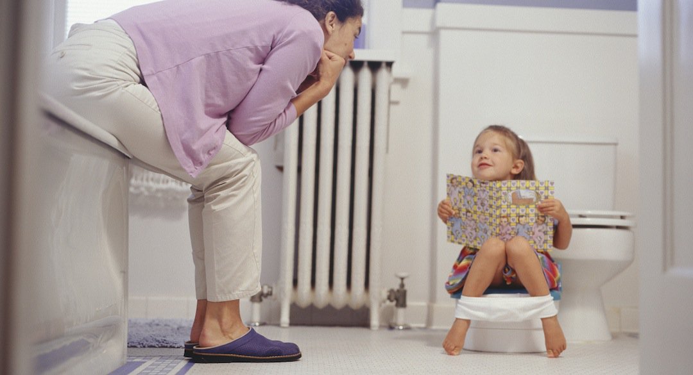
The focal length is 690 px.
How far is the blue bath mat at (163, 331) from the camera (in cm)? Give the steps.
Endpoints: (127, 333), (189, 333)
True size ≈ 16.3 cm
Size in pixels = 189 - 127 = 62 px
Distance from the camera = focal length × true size / size in pixels = 690 × 16.3 / 62 = 181.4 cm
